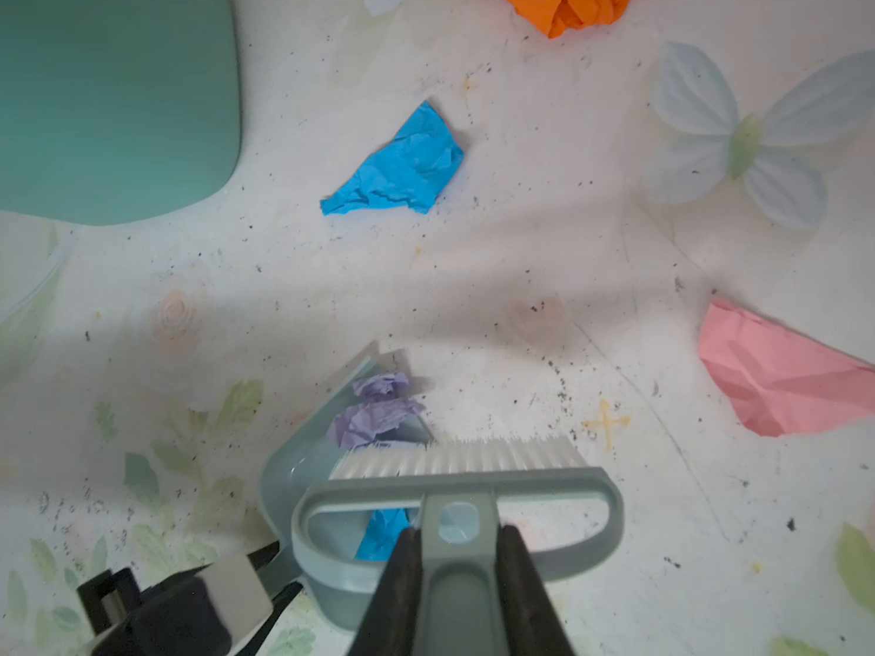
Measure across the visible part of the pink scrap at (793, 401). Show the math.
Physical size ≈ 4.7 cm
Edges: (779, 435), (820, 343)
Size in pixels = √((820 - 779)² + (435 - 343)²) = 101 px
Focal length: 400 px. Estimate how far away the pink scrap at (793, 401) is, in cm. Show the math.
Depth = focal length × physical size / size in pixels = 400 × 4.7 / 101 = 18.6 cm
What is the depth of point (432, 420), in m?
0.25
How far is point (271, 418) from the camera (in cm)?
28.6
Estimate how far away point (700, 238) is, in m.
0.21
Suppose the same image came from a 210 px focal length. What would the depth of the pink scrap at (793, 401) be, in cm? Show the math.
Depth = focal length × physical size / size in pixels = 210 × 4.7 / 101 = 9.8 cm
